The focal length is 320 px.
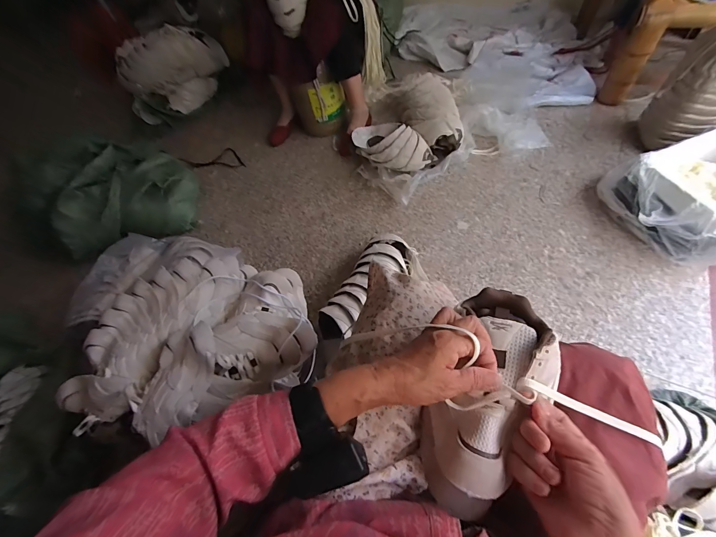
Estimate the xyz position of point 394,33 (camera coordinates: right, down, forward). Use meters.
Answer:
(0.184, -1.166, 1.607)

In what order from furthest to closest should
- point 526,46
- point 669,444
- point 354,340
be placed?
point 526,46 → point 669,444 → point 354,340

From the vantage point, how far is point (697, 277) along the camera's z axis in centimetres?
83.9

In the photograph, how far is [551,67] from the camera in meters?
1.314

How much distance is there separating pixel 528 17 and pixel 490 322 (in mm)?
2036

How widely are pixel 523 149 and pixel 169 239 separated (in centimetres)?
119.0

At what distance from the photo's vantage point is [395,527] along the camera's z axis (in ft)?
0.897

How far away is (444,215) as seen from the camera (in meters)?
1.041

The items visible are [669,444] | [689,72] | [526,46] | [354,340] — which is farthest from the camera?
[526,46]

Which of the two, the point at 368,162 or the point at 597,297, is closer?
the point at 597,297

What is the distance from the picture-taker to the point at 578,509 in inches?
10.05

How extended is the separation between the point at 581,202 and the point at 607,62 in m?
0.860

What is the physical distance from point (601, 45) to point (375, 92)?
98.1 cm

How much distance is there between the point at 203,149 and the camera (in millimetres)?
1254

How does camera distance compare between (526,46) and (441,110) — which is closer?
(441,110)

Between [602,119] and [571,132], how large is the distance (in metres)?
0.142

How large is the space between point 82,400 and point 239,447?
22.25 inches

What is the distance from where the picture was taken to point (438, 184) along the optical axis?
1.104 meters

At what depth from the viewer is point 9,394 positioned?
28.25 inches

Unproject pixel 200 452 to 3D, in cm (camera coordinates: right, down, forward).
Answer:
(-13.1, 15.3, 26.9)

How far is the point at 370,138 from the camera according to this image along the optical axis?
117.5 centimetres

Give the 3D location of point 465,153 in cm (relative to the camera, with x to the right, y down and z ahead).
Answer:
(38.9, -41.8, 117.0)

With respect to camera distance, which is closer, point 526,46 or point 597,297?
point 597,297
